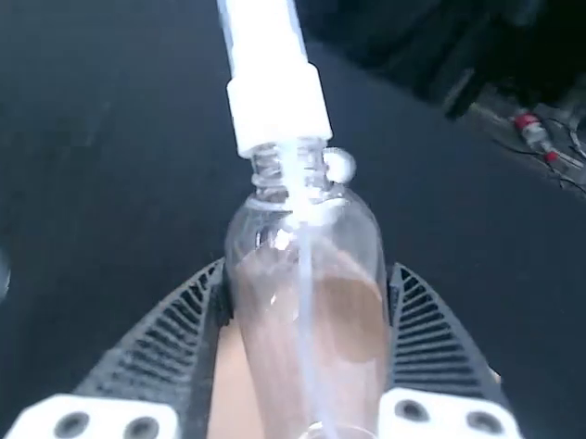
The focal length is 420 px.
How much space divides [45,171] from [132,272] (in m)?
0.112

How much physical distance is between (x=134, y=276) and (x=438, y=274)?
21.8 cm

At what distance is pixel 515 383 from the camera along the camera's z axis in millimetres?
277

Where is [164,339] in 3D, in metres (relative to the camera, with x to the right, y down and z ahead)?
(-0.030, 0.028, 0.098)

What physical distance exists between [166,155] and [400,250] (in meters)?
0.202

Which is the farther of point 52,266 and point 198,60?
point 198,60

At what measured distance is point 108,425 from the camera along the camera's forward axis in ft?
0.241

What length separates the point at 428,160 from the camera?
0.371m

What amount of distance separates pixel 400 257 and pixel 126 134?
9.60 inches

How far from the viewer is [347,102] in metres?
0.401

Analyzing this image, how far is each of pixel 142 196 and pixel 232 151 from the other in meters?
0.083

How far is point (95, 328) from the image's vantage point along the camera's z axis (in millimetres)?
272

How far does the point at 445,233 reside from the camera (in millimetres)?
331

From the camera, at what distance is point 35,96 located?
1.215 ft

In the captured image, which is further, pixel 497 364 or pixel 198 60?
pixel 198 60

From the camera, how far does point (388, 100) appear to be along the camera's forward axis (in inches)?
16.02

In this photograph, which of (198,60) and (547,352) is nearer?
(547,352)

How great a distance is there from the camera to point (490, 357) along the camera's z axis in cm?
28.5

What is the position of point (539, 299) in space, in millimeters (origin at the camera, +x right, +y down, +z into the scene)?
(179, 58, 309)

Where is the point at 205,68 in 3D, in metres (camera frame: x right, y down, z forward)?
(-0.086, -0.149, 0.410)

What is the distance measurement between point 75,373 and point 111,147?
175mm
